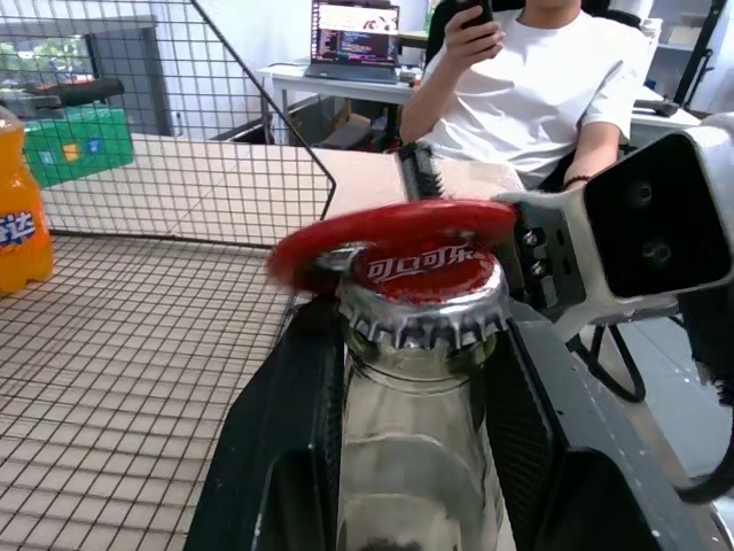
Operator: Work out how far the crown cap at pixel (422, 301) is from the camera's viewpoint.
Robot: about 69 millimetres
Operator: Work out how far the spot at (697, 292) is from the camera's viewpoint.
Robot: about 128 millimetres
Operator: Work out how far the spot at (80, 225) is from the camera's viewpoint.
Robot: about 438 millimetres
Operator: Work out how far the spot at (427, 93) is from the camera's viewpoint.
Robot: about 868 millimetres
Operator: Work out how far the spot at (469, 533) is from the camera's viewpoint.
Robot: about 91 millimetres
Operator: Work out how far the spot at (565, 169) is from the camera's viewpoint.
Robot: about 949 millimetres
